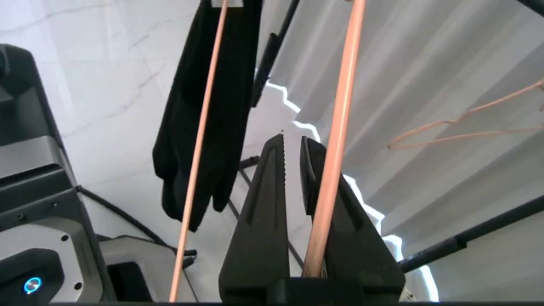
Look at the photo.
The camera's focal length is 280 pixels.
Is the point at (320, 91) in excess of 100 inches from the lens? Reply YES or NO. NO
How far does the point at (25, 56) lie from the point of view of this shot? 18.1 inches
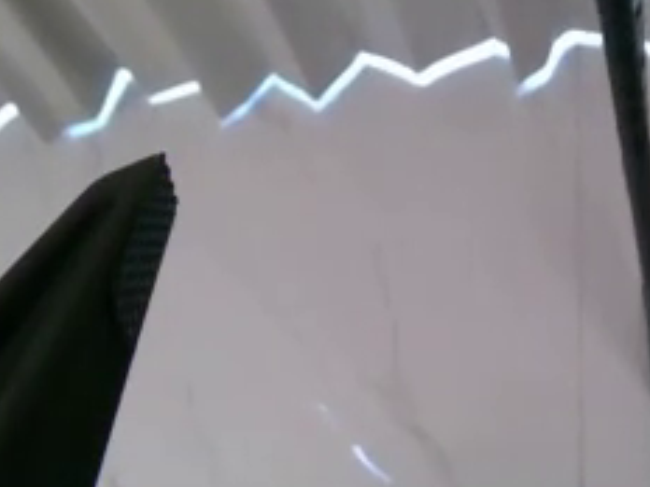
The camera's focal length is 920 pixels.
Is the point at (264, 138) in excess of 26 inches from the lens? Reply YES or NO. YES
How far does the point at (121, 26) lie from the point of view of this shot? 61.1 inches
